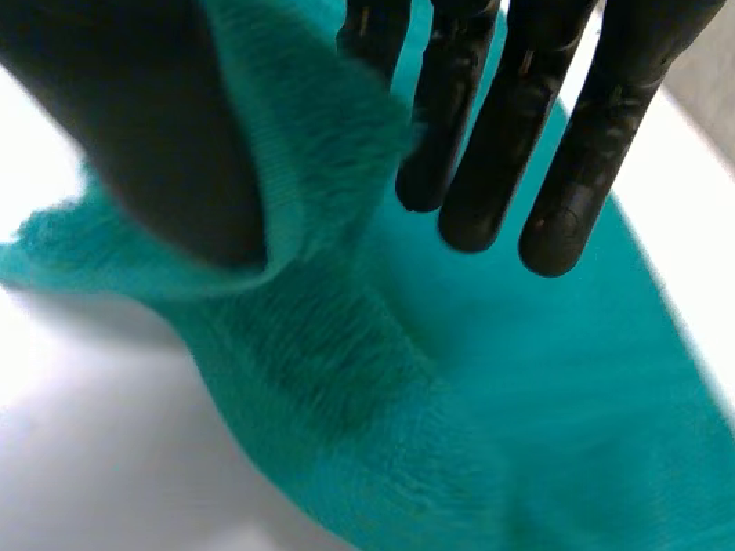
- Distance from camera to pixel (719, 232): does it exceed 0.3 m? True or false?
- true
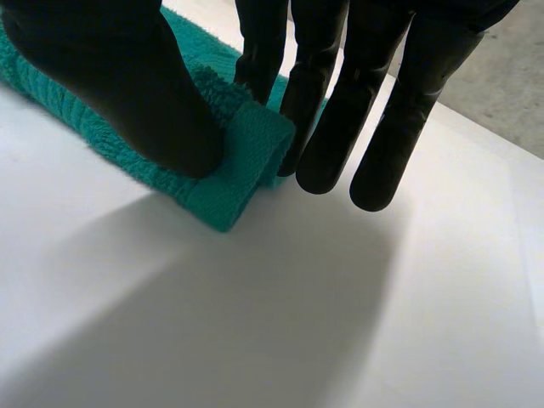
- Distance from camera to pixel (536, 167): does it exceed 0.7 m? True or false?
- false
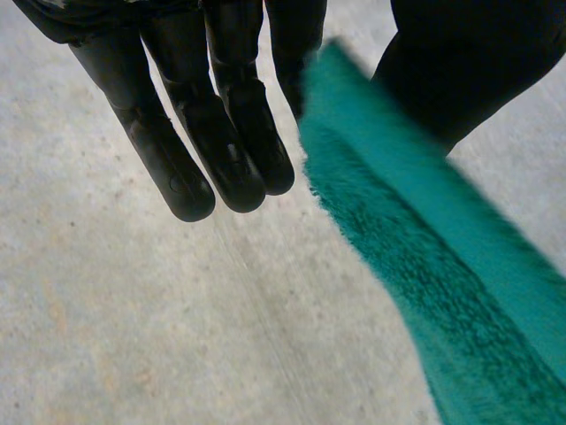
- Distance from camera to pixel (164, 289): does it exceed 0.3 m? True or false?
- true
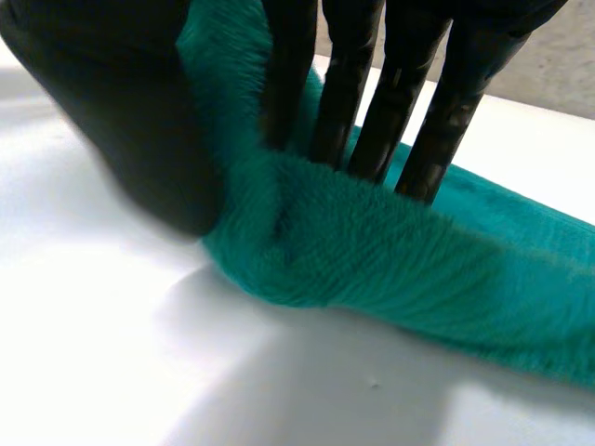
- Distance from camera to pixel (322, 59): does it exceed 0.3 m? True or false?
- true
